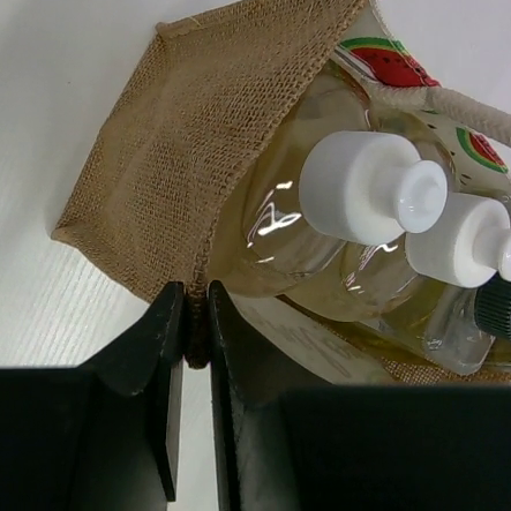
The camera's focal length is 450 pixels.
Not the length, the width: how wide is the white cap near (x=370, y=190), in m? Roughly is fine. About 0.04 metres
Give the depth of the canvas bag relative to the camera. [m] Roughly is fine. About 0.17 metres
the depth at the white cap near (x=370, y=190), in m? Roughly is fine. About 0.12 metres
